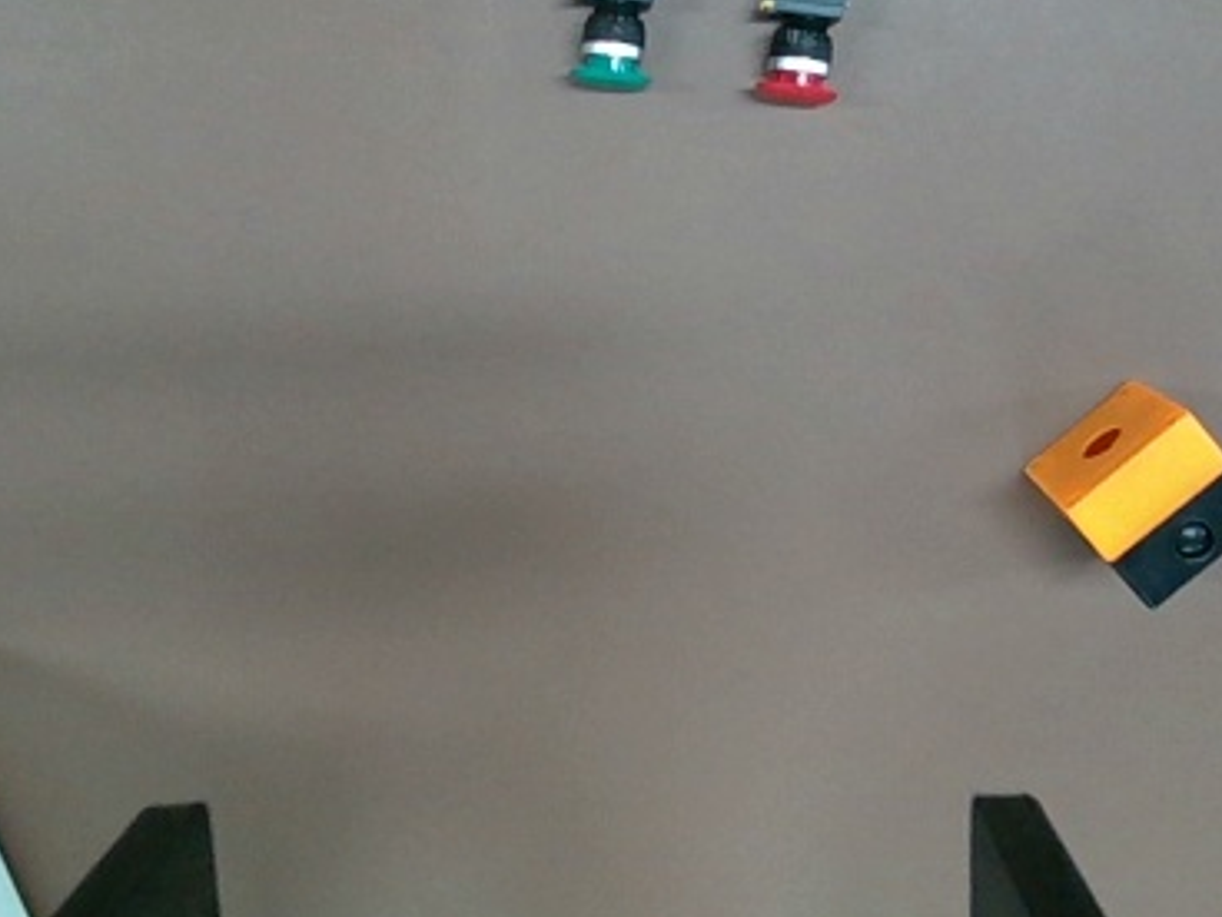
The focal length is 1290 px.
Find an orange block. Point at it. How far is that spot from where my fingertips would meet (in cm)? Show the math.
Where the fingertips would meet: pixel (594, 822), depth ≈ 16.4 cm
Orange block: pixel (1140, 456), depth ≈ 57.6 cm
Forward = object depth - fingertip depth = 57.6 - 16.4 = 41.2 cm
Right of the fingertips ≈ 21.8 cm
Down from the fingertips ≈ -1.4 cm
Straight-line distance = √(forward² + right² + down²) = √(41.2² + 21.8² + (-1.4)²) = 46.6 cm
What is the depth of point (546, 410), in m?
0.65
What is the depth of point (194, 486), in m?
0.66
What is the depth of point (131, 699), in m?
0.68
